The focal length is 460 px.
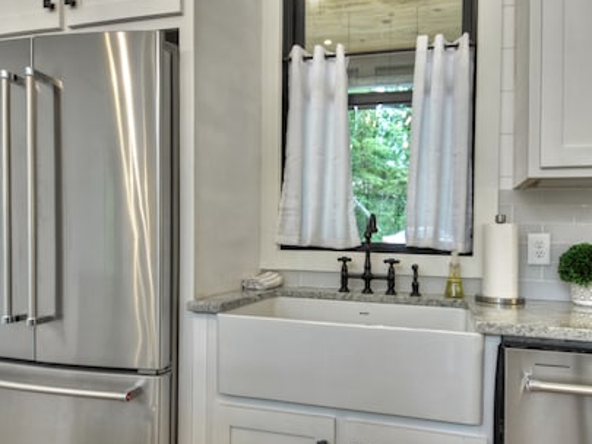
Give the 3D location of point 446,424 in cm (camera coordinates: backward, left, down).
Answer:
(-128, -44, 59)

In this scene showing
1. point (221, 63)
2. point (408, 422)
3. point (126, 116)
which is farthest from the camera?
point (221, 63)

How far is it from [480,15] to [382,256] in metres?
1.08

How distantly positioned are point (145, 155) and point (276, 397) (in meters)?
0.89

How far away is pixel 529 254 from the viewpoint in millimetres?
1761

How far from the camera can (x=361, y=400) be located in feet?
4.40

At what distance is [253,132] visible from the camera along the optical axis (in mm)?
2101

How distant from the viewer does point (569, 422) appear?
116 cm

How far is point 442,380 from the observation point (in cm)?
126

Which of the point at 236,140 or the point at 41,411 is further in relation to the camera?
the point at 236,140

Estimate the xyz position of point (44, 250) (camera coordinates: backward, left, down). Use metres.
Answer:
(-1.60, 0.84, 0.10)

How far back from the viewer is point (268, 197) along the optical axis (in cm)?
216

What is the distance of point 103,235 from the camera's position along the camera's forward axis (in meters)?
1.55

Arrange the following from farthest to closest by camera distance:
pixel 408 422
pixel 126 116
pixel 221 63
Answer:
pixel 221 63 → pixel 126 116 → pixel 408 422

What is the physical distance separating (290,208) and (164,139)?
70 cm

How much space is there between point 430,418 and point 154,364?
0.89 metres

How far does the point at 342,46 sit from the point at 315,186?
0.62m

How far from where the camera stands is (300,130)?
2.10 meters

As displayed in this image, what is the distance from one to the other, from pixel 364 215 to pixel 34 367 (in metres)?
1.42

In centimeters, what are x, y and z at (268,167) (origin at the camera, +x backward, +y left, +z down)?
(-217, 12, -25)

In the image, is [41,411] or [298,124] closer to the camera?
[41,411]

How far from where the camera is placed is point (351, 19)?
2170 mm
